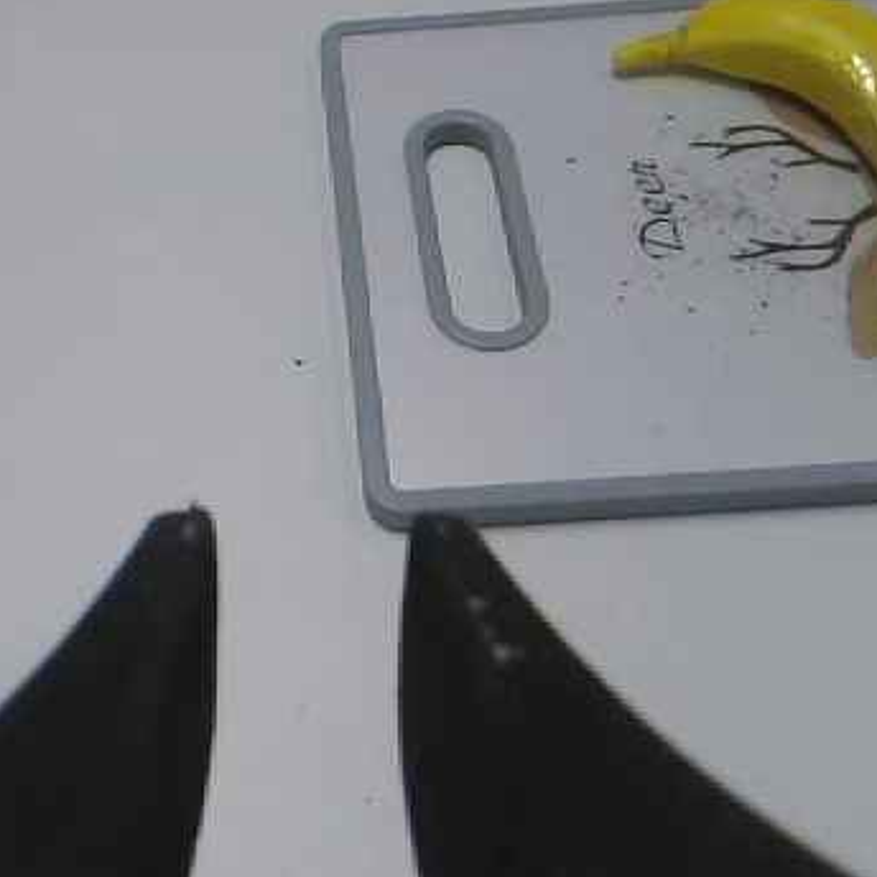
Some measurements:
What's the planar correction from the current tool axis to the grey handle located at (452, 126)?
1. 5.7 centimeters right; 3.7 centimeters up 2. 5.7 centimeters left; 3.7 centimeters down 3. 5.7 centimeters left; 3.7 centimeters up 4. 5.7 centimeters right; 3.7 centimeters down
4

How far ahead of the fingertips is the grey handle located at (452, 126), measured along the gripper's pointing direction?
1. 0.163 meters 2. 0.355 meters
2

